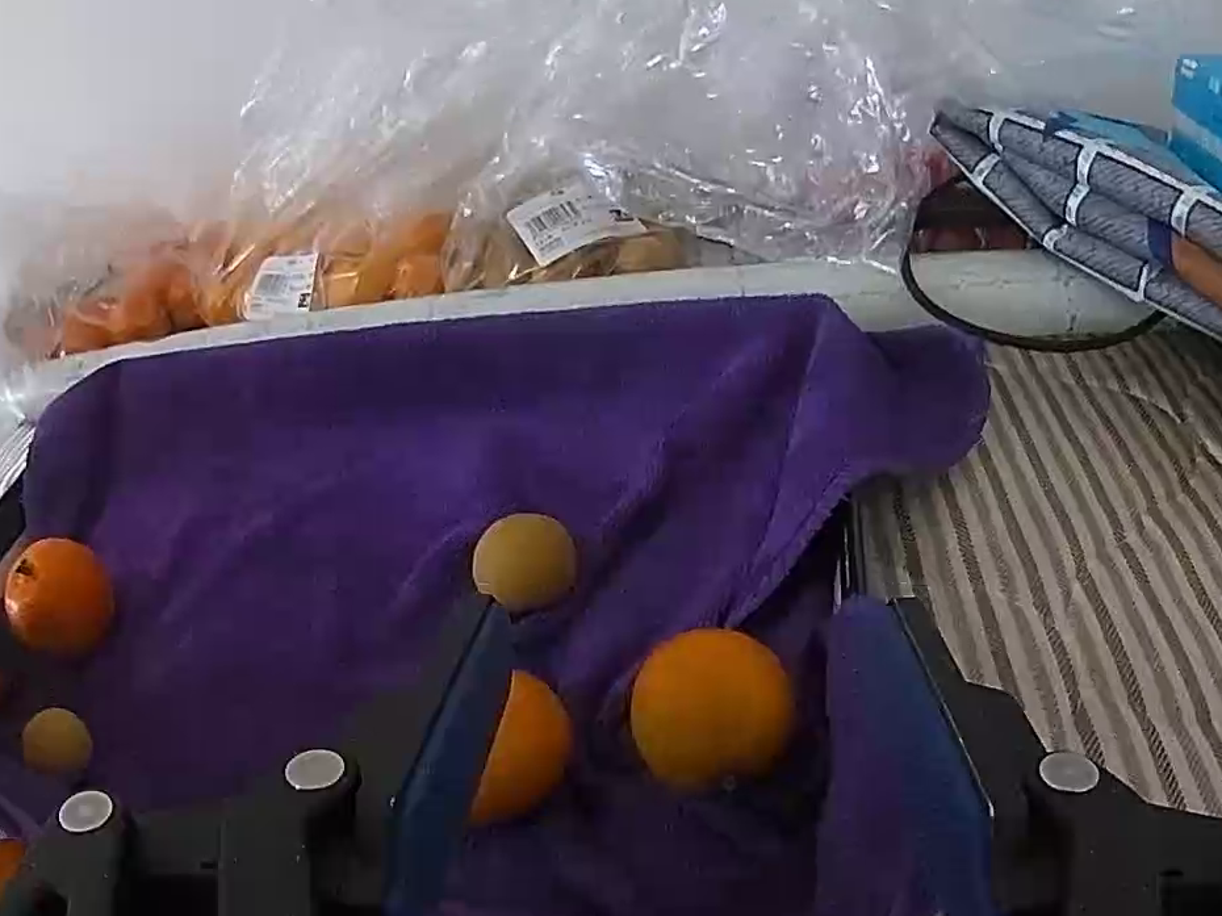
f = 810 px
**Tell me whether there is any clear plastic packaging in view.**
Yes, there is.

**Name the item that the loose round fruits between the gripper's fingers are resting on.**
The purple cloth

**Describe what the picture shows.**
A gripper with two blue-lined fingers reaches over a purple cloth scattered with orange and tan round fruit, with clear plastic bags of produce behind it and striped fabric to the right.

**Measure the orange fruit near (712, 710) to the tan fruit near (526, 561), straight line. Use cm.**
Approximately 7.5 cm

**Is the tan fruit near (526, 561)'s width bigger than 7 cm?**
No

